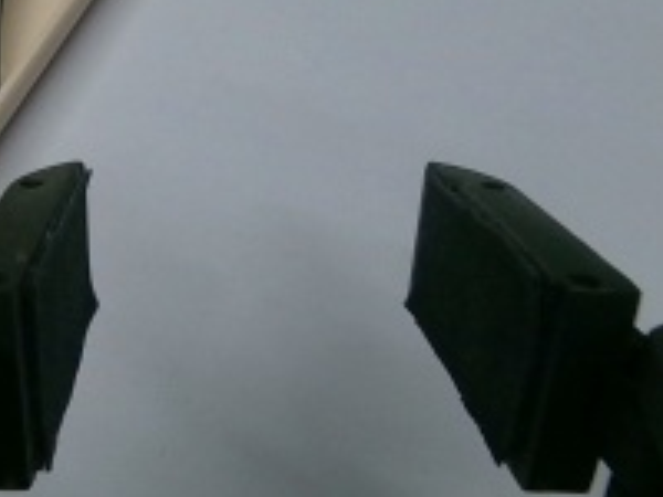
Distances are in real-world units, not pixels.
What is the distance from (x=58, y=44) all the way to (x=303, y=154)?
2.95 inches

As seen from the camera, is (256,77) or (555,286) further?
(256,77)

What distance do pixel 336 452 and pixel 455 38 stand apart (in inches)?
4.69

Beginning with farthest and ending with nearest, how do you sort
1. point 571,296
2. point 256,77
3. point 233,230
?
point 256,77 → point 233,230 → point 571,296

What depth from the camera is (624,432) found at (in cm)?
8.0

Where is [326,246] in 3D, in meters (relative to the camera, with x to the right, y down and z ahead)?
(-0.002, -0.001, 0.169)

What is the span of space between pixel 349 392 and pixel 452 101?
0.275 ft

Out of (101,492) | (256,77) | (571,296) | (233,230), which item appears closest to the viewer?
(571,296)

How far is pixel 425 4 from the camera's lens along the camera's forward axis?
0.692 ft

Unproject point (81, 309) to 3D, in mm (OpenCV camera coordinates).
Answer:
(-34, 8, 94)

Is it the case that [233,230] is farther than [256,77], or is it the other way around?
[256,77]

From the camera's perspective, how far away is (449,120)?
0.624 ft

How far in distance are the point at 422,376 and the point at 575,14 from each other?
0.388ft

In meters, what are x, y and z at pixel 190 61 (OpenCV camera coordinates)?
(-0.039, -0.052, 0.194)

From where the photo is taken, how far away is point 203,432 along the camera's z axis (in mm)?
145

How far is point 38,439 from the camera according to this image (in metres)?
0.074

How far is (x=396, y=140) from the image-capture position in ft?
0.609

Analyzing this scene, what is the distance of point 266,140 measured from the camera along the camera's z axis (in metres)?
0.183

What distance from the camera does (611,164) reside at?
187mm

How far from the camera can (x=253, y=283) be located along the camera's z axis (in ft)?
0.532

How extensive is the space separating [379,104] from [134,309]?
83 millimetres

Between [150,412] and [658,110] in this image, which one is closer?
[150,412]

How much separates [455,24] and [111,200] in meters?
0.109
